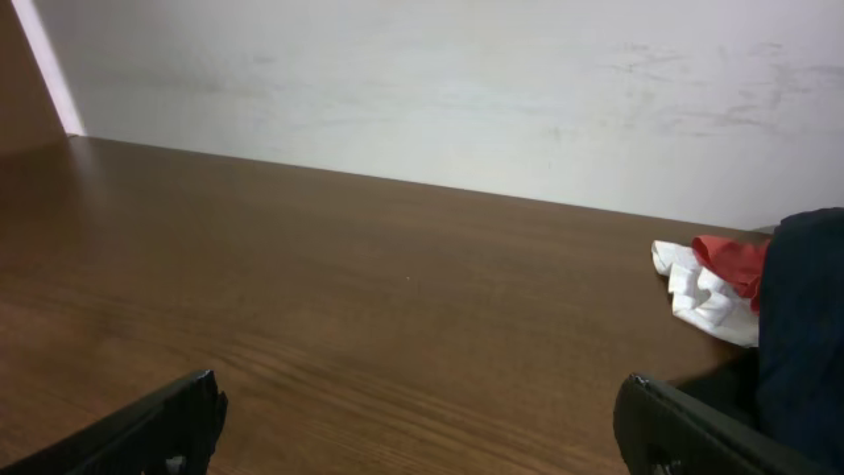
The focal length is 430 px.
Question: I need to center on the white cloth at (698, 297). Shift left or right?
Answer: The answer is right.

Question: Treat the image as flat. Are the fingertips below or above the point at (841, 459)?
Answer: The fingertips appear above the point at (841, 459) in the image.

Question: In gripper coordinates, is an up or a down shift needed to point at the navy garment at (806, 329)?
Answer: The gripper should go down.

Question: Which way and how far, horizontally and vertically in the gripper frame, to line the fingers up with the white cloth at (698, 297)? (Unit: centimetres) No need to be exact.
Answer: Move the gripper 26 cm right and 14 cm down.

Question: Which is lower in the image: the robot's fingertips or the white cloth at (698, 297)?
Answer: The robot's fingertips are lower in the image.

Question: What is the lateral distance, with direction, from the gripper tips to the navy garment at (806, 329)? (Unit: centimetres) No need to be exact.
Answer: 27 cm right or so.

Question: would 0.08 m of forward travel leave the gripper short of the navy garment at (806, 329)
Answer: Yes

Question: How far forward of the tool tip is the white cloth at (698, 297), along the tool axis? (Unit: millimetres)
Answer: Around 265 mm forward.

